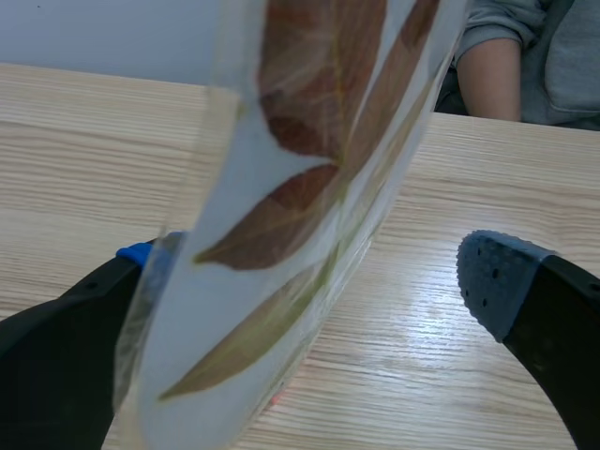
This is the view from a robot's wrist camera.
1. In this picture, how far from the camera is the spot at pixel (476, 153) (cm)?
29.6 centimeters.
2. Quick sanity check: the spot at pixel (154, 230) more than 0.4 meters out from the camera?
No.
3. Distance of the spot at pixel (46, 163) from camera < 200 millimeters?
No.
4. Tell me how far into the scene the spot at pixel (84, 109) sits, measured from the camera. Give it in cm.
30.0 centimeters.
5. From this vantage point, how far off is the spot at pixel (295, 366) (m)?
0.193 meters.
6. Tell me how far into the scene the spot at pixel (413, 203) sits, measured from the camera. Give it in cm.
26.4 centimeters.
